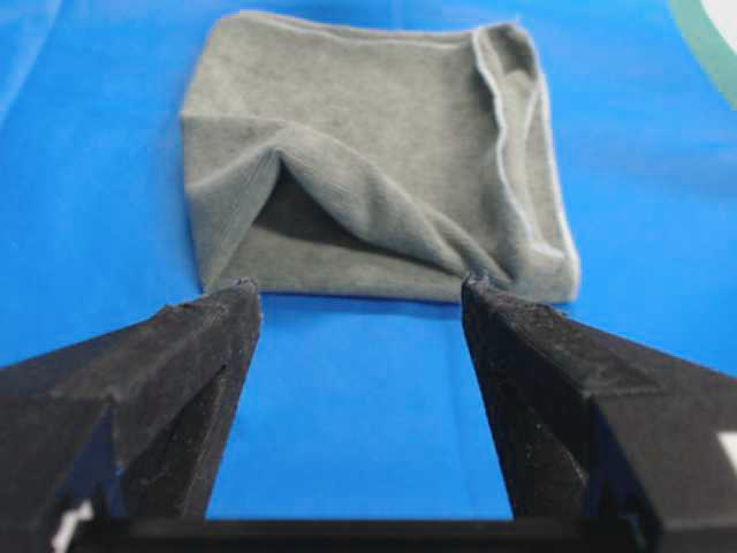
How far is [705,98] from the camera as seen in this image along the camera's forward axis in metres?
0.560

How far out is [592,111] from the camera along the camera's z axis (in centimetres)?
53.4

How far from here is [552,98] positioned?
538mm

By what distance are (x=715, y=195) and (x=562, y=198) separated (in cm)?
11.0

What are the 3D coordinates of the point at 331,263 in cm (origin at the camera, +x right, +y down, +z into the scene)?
(-1.3, -0.5, 40.3)

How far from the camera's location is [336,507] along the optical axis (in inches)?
12.86

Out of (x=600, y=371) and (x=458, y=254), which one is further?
(x=458, y=254)

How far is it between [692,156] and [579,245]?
136mm

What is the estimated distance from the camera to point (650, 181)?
19.39 inches

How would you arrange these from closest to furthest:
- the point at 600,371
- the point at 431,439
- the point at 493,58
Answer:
the point at 600,371, the point at 431,439, the point at 493,58

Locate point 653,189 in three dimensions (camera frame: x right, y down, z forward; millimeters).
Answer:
(199, -55, 488)

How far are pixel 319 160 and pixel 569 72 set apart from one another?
0.268 m

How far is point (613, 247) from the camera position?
0.451 meters

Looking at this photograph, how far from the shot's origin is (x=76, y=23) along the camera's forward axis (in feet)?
1.777

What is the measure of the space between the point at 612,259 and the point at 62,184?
0.332 metres

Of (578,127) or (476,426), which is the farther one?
(578,127)

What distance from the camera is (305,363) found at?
0.373 meters
